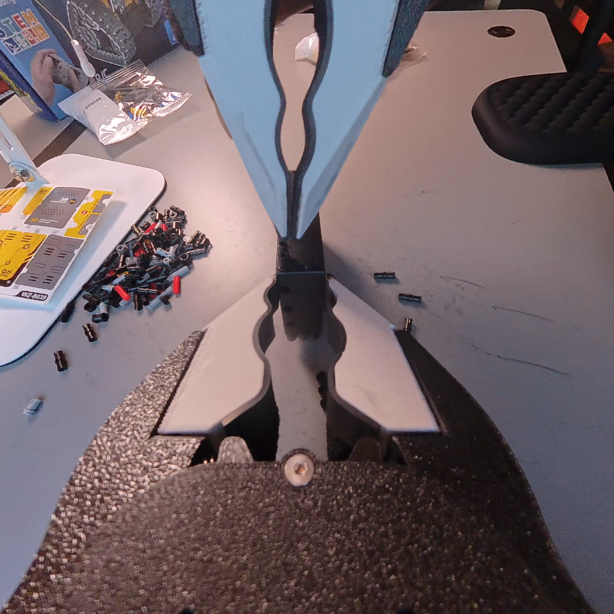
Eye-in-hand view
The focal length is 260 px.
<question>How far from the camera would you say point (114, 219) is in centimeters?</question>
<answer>25.2</answer>
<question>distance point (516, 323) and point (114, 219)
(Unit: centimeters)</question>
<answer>35.7</answer>
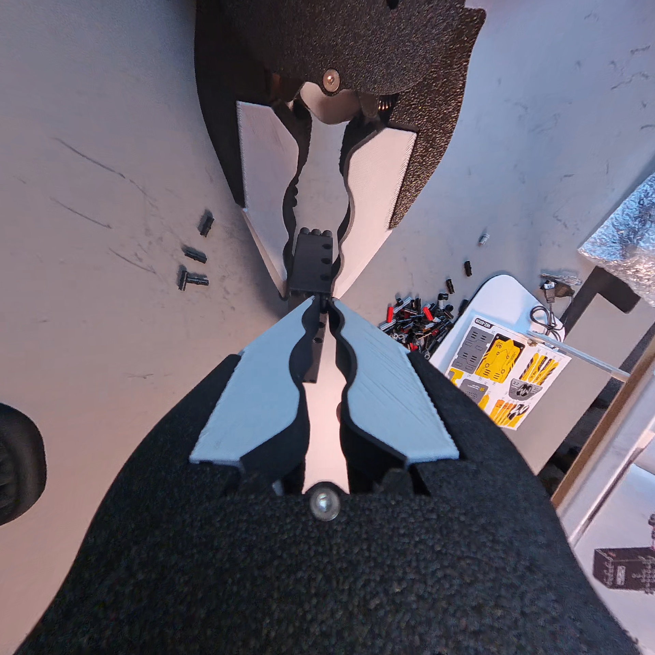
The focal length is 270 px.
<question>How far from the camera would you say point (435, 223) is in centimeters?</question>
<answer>26.5</answer>
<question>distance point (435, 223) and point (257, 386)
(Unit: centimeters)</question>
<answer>25.0</answer>
